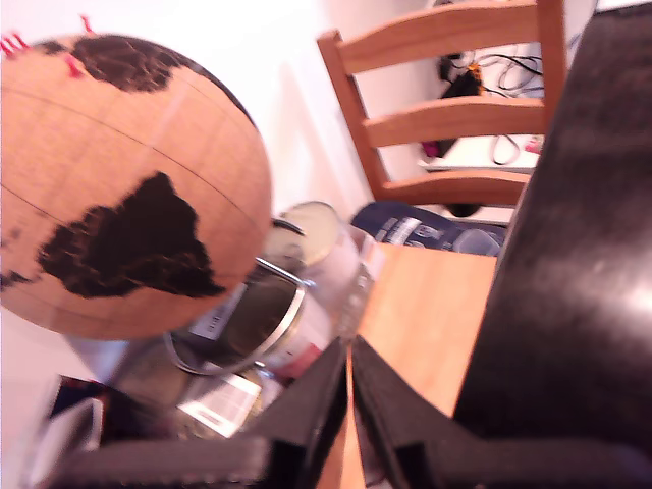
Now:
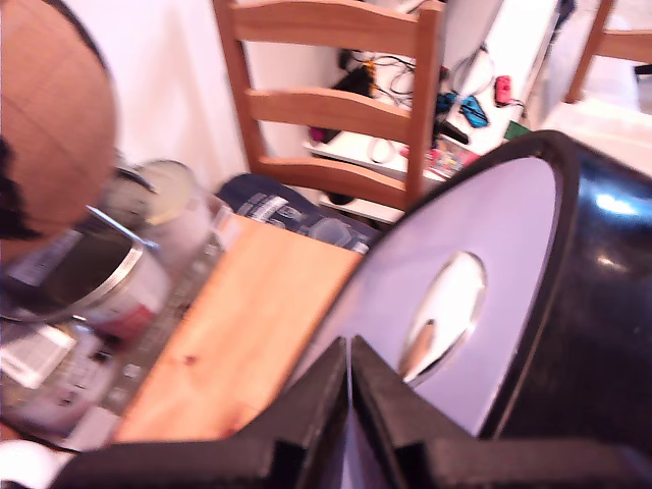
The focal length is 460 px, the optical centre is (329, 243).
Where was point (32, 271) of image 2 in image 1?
[210, 326]
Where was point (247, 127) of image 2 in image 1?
[366, 157]
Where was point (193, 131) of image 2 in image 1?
[317, 172]
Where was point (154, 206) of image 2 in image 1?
[305, 247]
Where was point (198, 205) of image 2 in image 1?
[344, 239]
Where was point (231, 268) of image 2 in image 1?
[384, 297]
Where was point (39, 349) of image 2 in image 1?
[231, 399]
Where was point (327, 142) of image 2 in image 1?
[442, 155]
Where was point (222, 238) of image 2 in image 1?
[370, 268]
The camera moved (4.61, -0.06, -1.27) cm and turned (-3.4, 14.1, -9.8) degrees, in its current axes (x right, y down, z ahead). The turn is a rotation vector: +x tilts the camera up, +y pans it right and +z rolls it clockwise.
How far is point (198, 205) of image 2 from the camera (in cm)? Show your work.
In image 1: (344, 239)
Lens distortion: small
Corrected for the turn = (344, 239) rotated by (3.4, -14.1, 9.8) degrees = (233, 204)
Parallax in x = 233 - 198 = 35 px
Pixels from centre = 233 - 329 = -96 px
Depth = (focal length × move right - pixels from centre × move ahead) / parallax = (460 × 4.61 - (-96) × (-1.27)) / 35 = (2120.6 - 121.92) / 35 = 1998.68 / 35 = 57.1 cm
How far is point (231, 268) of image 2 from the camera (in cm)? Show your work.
In image 1: (384, 297)
Lens distortion: small
Corrected for the turn = (384, 297) rotated by (3.4, -14.1, 9.8) degrees = (263, 268)
Parallax in x = 263 - 231 = 32 px
Pixels from centre = 263 - 329 = -66 px
Depth = (focal length × move right - pixels from centre × move ahead) / parallax = (460 × 4.61 - (-66) × (-1.27)) / 32 = (2120.6 - 83.82) / 32 = 2036.78 / 32 = 63.6 cm
